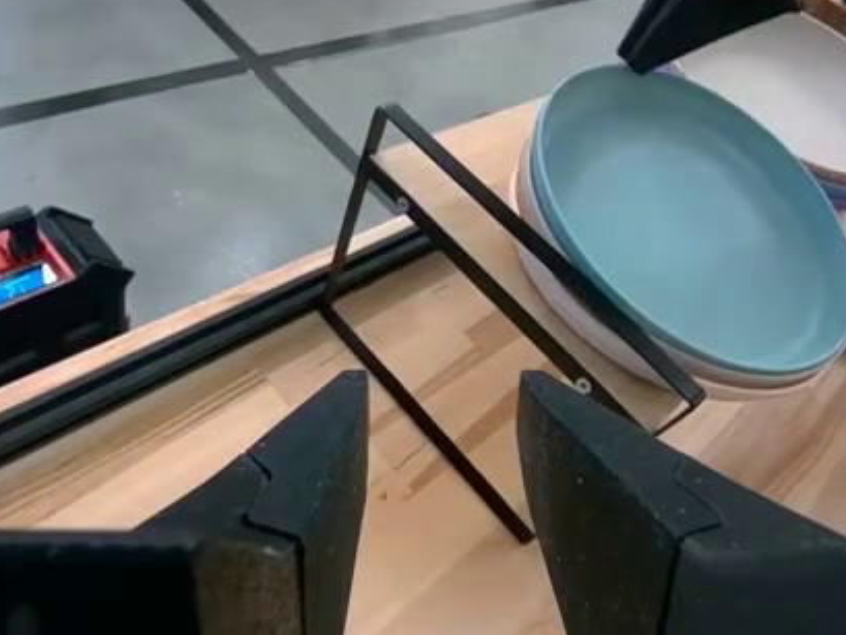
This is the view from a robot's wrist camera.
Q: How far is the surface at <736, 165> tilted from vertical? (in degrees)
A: about 66 degrees
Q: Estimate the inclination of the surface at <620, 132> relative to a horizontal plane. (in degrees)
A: about 22 degrees
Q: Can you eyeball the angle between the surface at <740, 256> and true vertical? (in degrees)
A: about 84 degrees
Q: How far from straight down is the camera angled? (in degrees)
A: about 41 degrees
